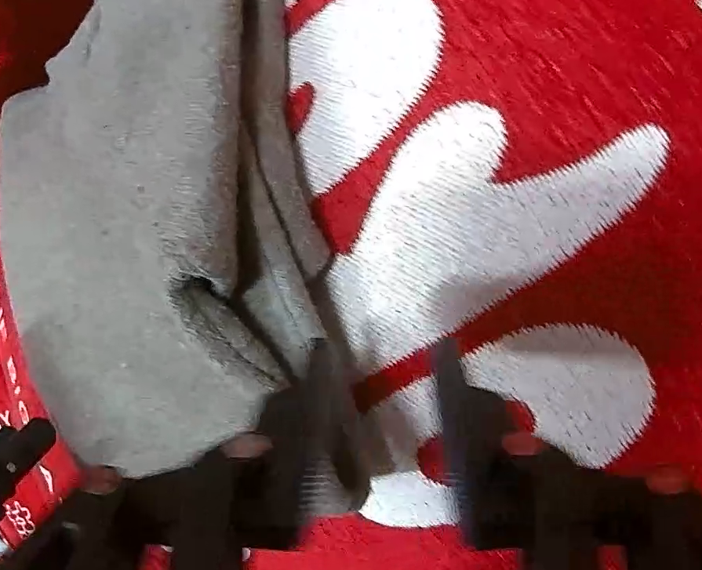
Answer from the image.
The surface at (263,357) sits 7.1 inches from the camera.
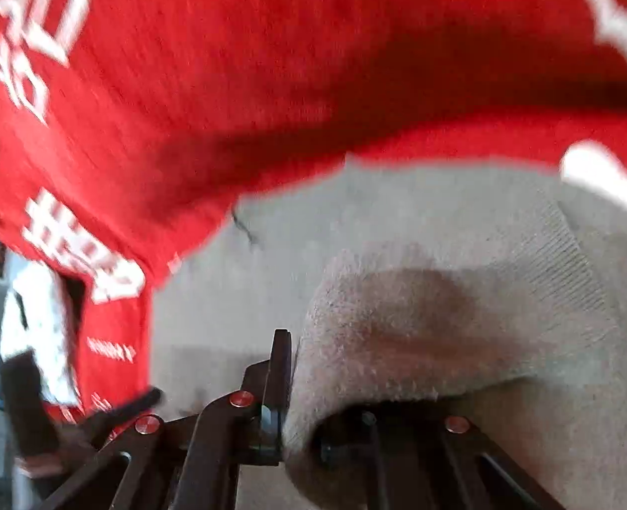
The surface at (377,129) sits 8.8 inches from the camera.
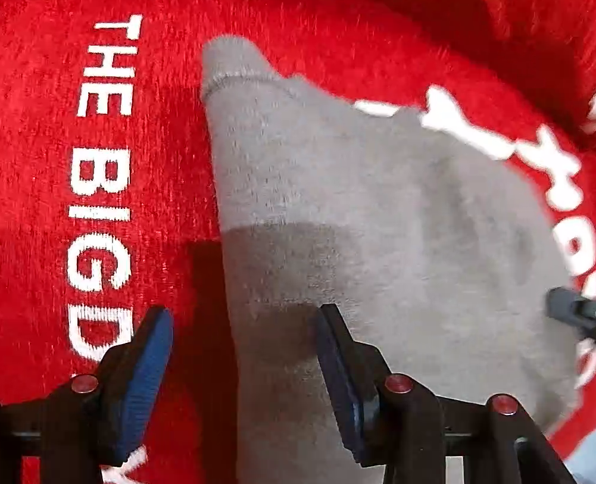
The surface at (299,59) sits 10.2 inches from the camera.
